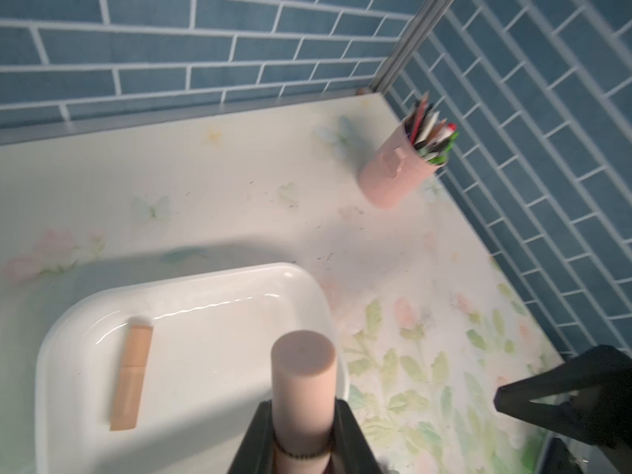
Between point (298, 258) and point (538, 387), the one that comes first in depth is point (538, 387).
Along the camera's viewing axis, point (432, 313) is 0.466 m out.
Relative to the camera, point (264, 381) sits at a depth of 0.291 m.
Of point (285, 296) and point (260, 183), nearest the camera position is point (285, 296).
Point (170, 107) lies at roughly 0.399 m from the camera.
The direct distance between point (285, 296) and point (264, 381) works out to 0.098 m.
